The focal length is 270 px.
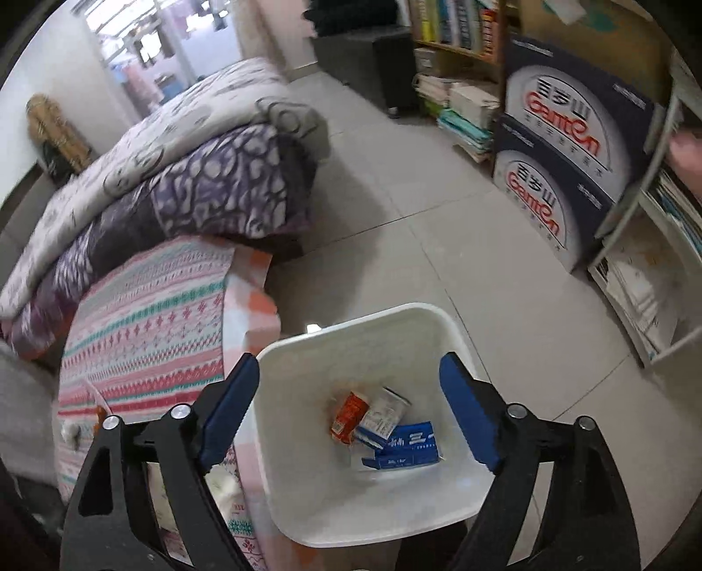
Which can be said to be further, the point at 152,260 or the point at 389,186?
the point at 389,186

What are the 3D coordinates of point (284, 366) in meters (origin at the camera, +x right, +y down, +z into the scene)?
(-0.077, 0.092, 0.297)

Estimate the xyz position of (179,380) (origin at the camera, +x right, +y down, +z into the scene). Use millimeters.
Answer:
(-219, 119, 280)

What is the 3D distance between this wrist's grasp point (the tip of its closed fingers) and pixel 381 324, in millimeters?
155

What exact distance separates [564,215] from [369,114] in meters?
0.981

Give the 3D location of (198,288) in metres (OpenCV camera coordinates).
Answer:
(-0.225, 0.002, 0.355)

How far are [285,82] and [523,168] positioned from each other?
0.691 m

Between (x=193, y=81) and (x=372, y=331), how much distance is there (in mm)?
2682

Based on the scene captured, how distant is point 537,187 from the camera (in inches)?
20.12

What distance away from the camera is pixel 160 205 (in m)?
0.424

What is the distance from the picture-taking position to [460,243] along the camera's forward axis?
619 mm

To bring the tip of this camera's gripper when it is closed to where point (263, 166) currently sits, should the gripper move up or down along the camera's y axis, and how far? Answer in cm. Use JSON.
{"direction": "up", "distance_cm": 25.3}

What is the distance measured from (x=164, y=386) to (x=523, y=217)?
861 millimetres

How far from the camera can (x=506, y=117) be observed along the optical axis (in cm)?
49.5

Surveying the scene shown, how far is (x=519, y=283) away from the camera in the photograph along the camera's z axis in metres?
0.532

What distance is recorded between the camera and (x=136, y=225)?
0.425 meters

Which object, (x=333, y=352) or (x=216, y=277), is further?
(x=216, y=277)

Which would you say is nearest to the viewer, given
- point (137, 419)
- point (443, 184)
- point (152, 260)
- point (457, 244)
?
point (137, 419)

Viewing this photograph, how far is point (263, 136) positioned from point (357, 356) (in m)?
0.419

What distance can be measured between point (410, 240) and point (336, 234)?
19.5 centimetres

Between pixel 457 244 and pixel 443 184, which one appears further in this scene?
pixel 443 184

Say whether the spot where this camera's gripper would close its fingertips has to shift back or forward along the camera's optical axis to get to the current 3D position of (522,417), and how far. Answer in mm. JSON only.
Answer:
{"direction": "back", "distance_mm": 64}

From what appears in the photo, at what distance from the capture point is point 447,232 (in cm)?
64.2

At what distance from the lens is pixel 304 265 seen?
681 millimetres

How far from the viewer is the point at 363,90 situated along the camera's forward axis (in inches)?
43.22

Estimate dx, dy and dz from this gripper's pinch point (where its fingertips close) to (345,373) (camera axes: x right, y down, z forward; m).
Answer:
(-0.009, 0.080, 0.225)

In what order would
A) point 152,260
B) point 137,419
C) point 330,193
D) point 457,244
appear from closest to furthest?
point 137,419
point 152,260
point 457,244
point 330,193
